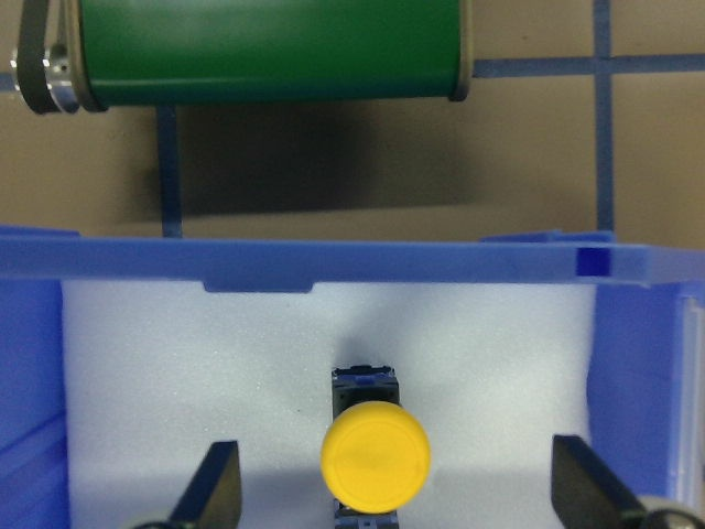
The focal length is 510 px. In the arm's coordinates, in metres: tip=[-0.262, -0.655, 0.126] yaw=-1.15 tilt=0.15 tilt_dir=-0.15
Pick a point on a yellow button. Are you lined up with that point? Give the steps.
Yellow button: pixel (376, 452)
Where the gripper would land: (380, 419)
Error right in the image ≈ -0.002 m
Error up in the image ≈ -0.012 m
Image right, in the arm's axes = (cos(yaw), sin(yaw)) = (cos(-1.15), sin(-1.15)) = (0.408, -0.913)
Image up, in the arm's axes = (-sin(yaw), cos(yaw)) = (0.913, 0.408)
Move = error right · image right + error up · image up = -0.002 · (0.408, -0.913) + (-0.012) · (0.913, 0.408) = (-0.012, -0.003) m
Target = tip + move = (-0.262, -0.655) + (-0.012, -0.003) = (-0.274, -0.658) m
Distance to move = √((-0.012)² + (-0.003)²) = 0.012 m
Lined up (within 0.02 m)? 0.012 < 0.02, so yes
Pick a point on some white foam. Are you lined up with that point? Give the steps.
White foam: pixel (180, 368)
Where the gripper would land: (380, 419)
Error right in the image ≈ -0.093 m
Error up in the image ≈ 0.010 m
Image right, in the arm's axes = (cos(yaw), sin(yaw)) = (cos(-1.15), sin(-1.15)) = (0.408, -0.913)
Image up, in the arm's axes = (-sin(yaw), cos(yaw)) = (0.913, 0.408)
Move = error right · image right + error up · image up = -0.093 · (0.408, -0.913) + 0.010 · (0.913, 0.408) = (-0.029, 0.089) m
Target = tip + move = (-0.262, -0.655) + (-0.029, 0.089) = (-0.291, -0.566) m
Distance to move = √((-0.029)² + 0.089²) = 0.094 m
Lined up (within 0.02 m)? 0.094 ≥ 0.02, so no
